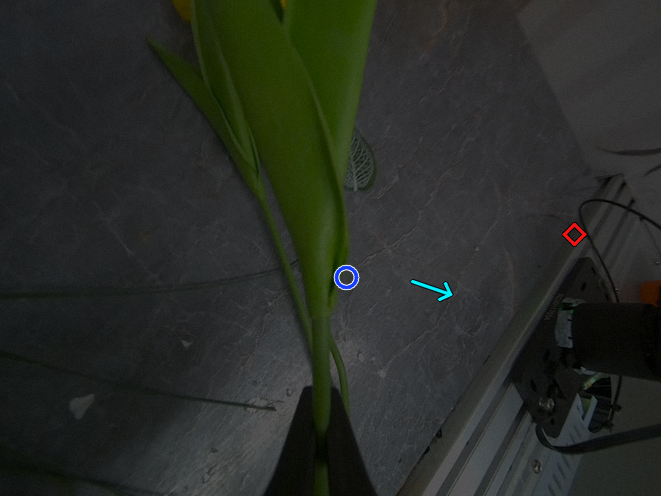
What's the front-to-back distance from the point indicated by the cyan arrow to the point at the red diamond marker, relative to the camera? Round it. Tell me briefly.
It's 5 inches farther away.

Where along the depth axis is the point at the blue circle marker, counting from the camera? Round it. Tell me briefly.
The camera is 8 inches from the point at the blue circle marker.

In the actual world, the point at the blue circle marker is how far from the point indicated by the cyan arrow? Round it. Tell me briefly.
Approximately 4 inches.

